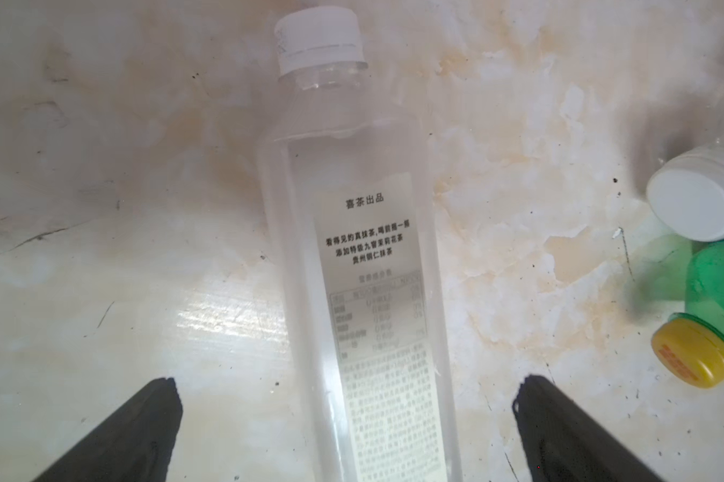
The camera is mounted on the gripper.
How far in front of the end effector tip, along its axis, is the yellow cap?
Options: 2.1 centimeters | 7.1 centimeters | 3.9 centimeters | 1.2 centimeters
7.1 centimeters
The yellow cap on the left side of the tool?
Options: Yes | No
No
